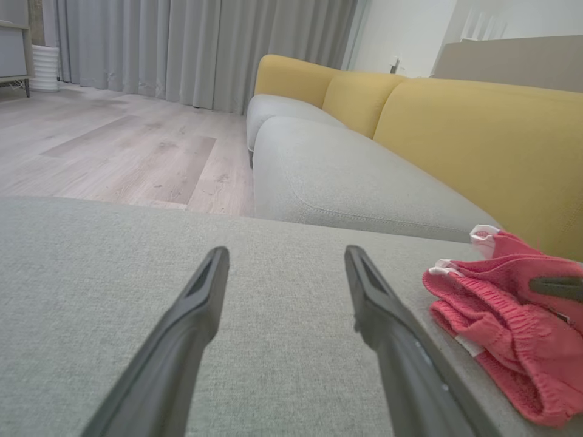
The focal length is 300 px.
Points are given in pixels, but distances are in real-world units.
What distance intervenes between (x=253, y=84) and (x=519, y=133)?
3063 mm

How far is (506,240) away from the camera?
23.8 centimetres

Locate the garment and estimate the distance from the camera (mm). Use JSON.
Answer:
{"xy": [503, 321], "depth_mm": 209}

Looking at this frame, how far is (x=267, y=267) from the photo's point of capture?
284 millimetres

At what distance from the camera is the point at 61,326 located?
0.181 m

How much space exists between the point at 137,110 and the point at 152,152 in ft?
3.895

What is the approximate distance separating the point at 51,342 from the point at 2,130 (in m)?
1.972

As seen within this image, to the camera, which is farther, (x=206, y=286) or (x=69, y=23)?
(x=69, y=23)

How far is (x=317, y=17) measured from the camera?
125.89 inches

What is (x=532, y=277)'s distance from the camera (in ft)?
0.697

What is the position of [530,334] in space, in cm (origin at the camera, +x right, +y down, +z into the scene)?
(16.0, 7.7, 19.3)

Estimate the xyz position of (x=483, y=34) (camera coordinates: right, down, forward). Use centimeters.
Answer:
(103.7, -99.7, 162.8)

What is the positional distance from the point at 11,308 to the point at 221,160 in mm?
1668

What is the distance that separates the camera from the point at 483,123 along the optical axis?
907 mm

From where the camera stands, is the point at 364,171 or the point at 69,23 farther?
the point at 69,23

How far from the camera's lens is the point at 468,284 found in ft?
0.782

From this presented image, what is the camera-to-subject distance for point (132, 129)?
78.01 inches
